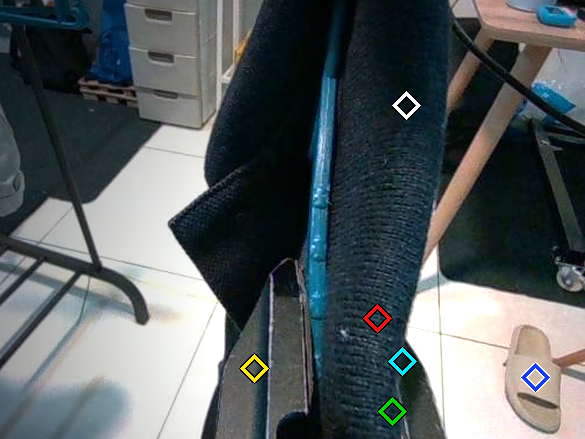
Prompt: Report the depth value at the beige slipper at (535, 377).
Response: 1.013 m

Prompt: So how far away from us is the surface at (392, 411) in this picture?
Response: 0.064 m

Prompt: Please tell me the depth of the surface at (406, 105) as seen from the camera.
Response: 0.091 m

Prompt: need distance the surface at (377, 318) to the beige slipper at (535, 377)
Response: 1.118 m

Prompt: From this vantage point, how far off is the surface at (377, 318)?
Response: 0.067 m

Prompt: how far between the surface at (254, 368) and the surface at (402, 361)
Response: 0.022 m

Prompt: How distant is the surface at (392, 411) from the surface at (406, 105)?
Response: 0.056 m

